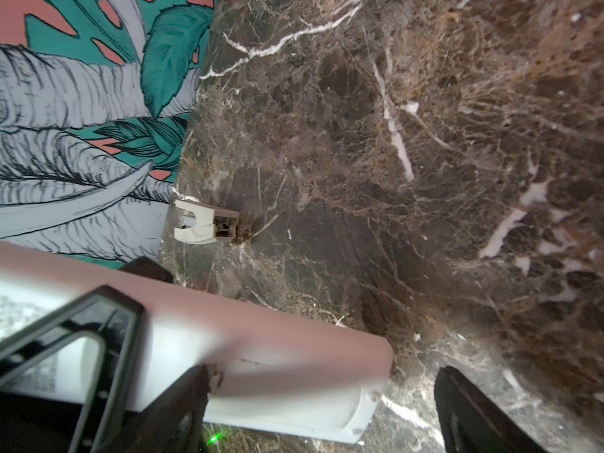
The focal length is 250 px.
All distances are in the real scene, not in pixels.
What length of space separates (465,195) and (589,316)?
0.217 feet

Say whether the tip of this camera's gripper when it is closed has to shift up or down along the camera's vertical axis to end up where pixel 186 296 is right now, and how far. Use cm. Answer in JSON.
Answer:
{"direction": "up", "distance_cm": 2.9}

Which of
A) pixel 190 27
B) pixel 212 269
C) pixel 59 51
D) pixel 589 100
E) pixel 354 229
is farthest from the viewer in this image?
pixel 190 27

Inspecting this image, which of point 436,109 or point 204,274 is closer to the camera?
point 436,109

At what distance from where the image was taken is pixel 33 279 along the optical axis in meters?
0.086

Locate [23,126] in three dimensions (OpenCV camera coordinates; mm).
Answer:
(-344, -117, 348)

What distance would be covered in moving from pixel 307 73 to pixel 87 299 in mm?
212

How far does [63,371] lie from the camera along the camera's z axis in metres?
0.091

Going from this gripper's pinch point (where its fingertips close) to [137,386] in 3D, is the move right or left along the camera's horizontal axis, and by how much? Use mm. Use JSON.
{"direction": "left", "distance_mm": 65}

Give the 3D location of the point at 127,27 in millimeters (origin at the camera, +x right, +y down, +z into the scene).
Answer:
(-233, -251, 371)

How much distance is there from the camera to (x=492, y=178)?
118 mm

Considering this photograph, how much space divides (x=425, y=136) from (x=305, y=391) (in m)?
0.138

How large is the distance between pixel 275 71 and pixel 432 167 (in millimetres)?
188

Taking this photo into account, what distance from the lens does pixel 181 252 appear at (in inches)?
14.92

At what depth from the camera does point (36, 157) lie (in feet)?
1.197

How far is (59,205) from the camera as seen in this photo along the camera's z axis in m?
0.397

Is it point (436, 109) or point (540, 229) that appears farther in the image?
point (436, 109)

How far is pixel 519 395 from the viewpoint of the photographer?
10.2 cm

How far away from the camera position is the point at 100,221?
43.5 cm

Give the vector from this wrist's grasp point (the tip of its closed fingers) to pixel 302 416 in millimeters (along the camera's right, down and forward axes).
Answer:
(-5, 17, 6)

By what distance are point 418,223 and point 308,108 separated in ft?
0.437

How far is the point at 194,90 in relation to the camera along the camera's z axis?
1.463ft

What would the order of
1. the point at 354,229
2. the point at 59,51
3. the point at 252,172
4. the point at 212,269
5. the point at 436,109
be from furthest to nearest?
the point at 59,51 > the point at 212,269 > the point at 252,172 > the point at 354,229 > the point at 436,109

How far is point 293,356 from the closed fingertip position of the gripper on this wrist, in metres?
0.012

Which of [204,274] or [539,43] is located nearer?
[539,43]

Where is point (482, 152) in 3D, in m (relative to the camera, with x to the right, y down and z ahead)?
(0.091, -0.035, 0.123)

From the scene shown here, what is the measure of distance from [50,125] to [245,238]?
0.315 m
